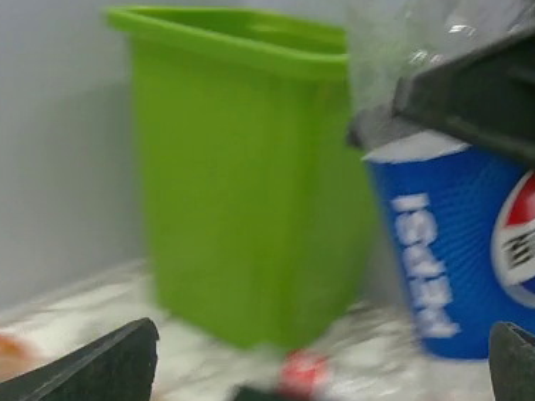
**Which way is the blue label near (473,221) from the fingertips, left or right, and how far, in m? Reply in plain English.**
Maybe 0.047 metres right.

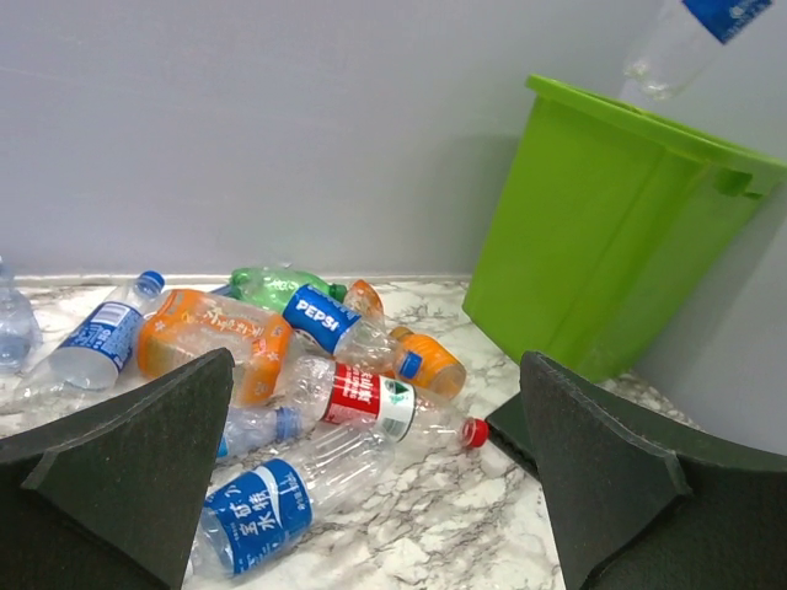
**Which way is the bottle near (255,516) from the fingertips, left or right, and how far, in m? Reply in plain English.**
Maybe 0.100 metres left.

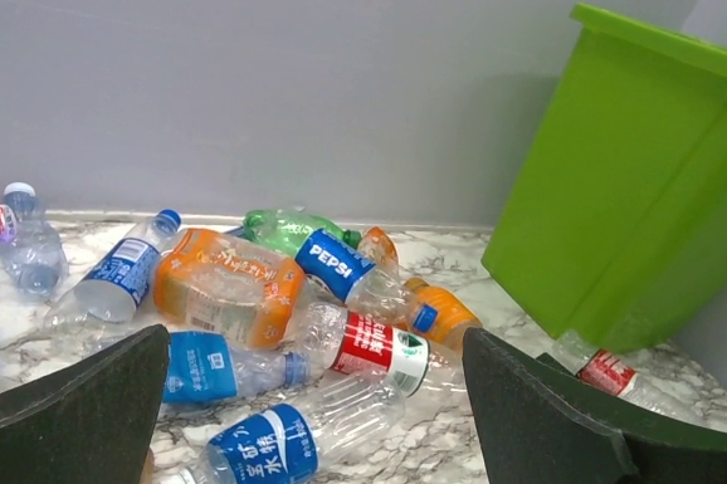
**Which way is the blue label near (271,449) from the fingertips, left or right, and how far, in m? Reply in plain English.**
Maybe 0.043 metres left.

